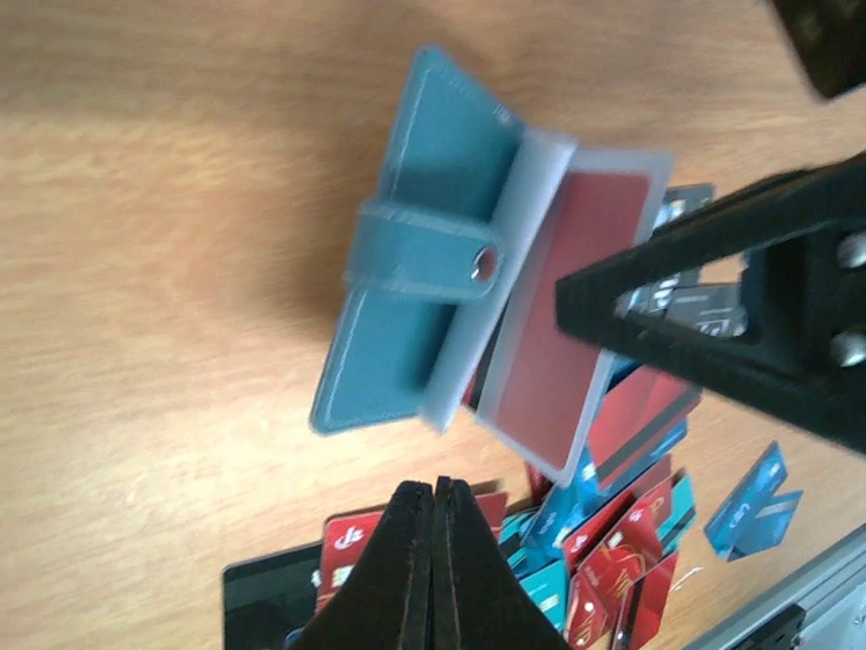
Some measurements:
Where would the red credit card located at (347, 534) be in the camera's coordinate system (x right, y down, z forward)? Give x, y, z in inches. (-1.3, 3.3, 8.1)
